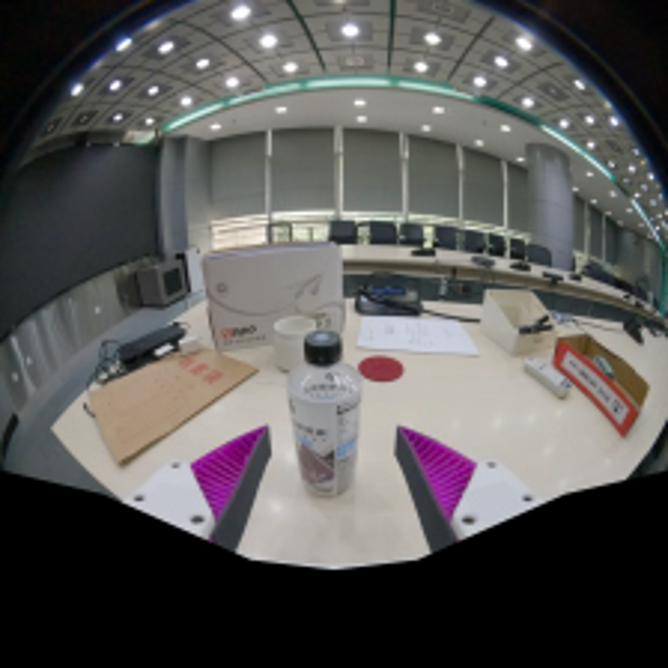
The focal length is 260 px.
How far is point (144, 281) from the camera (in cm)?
299.8
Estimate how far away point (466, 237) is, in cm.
459.7
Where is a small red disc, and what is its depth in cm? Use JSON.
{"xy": [380, 371], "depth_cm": 50.0}
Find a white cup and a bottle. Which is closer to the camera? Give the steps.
White cup: pixel (293, 350), depth: about 47.6 cm
Bottle: pixel (323, 392), depth: about 20.2 cm
Comparison: 20.2 < 47.6
Answer: bottle
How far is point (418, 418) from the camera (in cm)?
37.7
